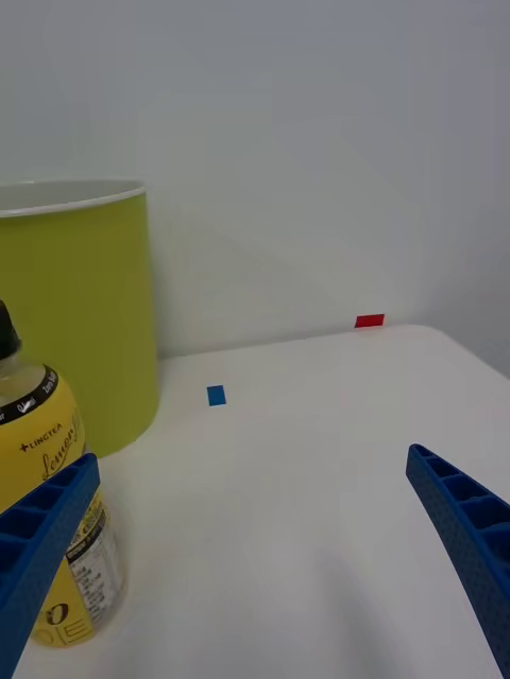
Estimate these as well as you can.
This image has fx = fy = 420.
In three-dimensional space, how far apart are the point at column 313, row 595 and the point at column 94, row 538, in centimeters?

14.4 cm.

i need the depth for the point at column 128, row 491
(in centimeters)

34.9 cm.

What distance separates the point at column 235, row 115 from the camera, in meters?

0.428 m.

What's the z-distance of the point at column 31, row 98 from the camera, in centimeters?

38.2 cm.

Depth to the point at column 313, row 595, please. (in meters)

0.266 m.

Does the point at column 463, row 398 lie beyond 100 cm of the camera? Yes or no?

No.

